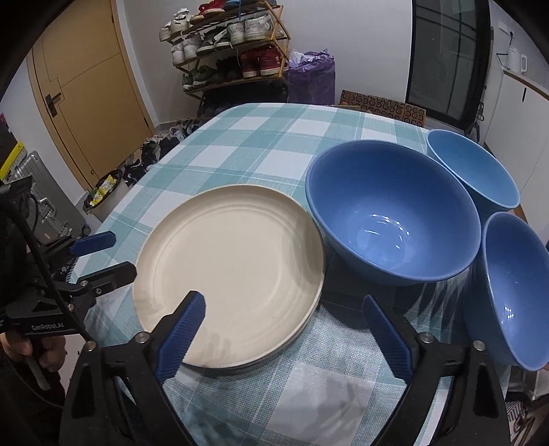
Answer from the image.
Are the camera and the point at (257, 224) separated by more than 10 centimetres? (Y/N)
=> Y.
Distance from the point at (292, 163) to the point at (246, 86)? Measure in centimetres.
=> Around 112 centimetres.
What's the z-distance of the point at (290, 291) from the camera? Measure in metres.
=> Around 0.19 metres.
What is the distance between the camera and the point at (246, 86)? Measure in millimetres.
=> Around 1049 millimetres.
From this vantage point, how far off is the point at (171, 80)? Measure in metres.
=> Around 1.22 metres.
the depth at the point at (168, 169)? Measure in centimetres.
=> Around 37 centimetres.
